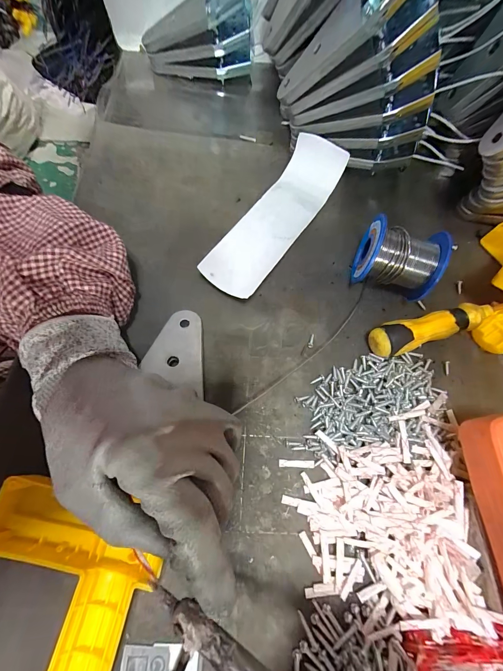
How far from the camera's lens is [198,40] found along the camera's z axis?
33.3 cm

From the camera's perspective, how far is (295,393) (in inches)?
9.66

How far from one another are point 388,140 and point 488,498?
334mm

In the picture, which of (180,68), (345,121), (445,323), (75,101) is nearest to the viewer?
(445,323)

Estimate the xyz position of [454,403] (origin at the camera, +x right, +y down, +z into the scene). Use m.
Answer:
(0.182, 0.061, 0.251)

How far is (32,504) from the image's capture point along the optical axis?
0.656 ft

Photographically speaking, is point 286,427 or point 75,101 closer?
point 286,427

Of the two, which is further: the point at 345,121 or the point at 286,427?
the point at 345,121

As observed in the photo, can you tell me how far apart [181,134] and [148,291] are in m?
0.212

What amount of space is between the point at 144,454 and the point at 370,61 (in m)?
0.343

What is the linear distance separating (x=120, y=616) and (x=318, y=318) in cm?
25.9

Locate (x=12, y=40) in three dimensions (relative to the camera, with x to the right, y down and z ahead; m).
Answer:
(-1.219, -1.500, 1.422)

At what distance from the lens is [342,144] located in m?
0.311

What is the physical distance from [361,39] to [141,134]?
0.787ft

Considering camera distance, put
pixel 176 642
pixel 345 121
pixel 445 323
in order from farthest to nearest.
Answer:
pixel 345 121
pixel 445 323
pixel 176 642

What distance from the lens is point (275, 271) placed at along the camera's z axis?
282mm

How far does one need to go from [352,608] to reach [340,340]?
0.652 ft

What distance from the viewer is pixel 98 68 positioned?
423 millimetres

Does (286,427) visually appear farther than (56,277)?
Yes

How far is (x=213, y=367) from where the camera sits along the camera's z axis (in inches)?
9.86

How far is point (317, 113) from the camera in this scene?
29.1 cm

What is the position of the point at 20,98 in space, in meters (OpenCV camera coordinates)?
(-0.917, -0.937, 1.106)

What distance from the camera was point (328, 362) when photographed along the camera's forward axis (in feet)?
0.845
